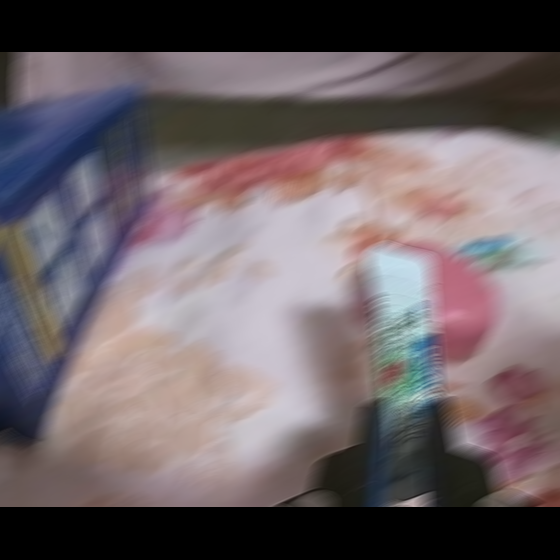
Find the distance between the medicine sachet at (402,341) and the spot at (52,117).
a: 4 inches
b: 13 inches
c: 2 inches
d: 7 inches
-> d
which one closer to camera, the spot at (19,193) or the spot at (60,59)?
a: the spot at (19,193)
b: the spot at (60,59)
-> a
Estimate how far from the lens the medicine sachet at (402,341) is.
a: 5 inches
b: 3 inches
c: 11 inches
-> a
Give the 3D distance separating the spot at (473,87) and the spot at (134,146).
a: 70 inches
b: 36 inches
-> b
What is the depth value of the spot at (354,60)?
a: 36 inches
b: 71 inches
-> a
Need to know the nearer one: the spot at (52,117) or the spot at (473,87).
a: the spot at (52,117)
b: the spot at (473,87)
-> a
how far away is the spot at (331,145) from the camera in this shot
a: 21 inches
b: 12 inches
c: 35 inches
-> b
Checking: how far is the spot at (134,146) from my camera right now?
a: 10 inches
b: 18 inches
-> a
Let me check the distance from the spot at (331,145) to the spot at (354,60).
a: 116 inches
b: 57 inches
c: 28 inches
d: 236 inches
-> c
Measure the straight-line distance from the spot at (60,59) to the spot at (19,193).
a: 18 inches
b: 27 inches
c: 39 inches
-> c
